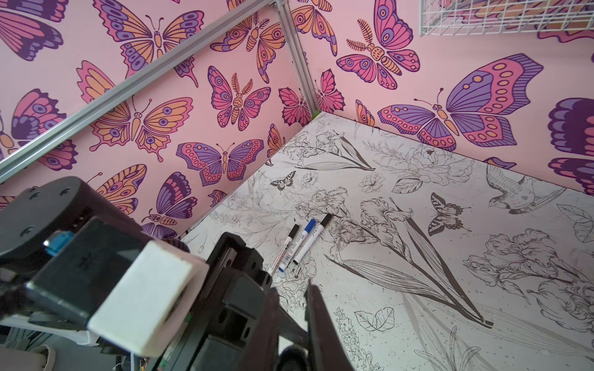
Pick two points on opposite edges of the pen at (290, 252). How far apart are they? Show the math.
True span ≈ 13.6 cm
Endpoints: (279, 270), (313, 219)
Apparent span = √((313 − 279)² + (270 − 219)²) = 61 px
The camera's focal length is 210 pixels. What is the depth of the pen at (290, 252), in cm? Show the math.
Depth = focal length × true span / apparent span = 210 × 13.6 / 61 = 46.8 cm
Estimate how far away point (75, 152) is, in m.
0.514
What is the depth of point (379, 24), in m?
0.464
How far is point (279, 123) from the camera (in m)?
0.808
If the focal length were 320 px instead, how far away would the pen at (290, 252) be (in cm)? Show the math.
Depth = focal length × true span / apparent span = 320 × 13.6 / 61 = 71.3 cm
